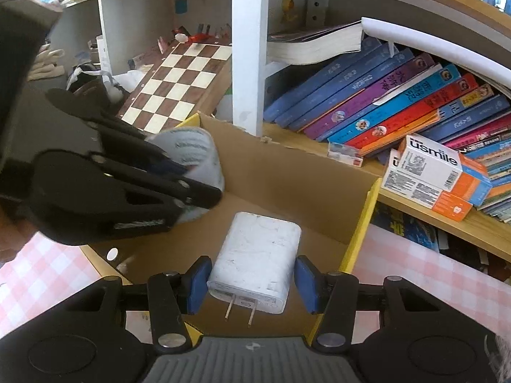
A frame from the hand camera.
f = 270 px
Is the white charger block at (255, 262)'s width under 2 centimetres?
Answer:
no
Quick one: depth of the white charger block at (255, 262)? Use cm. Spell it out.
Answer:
thirteen centimetres
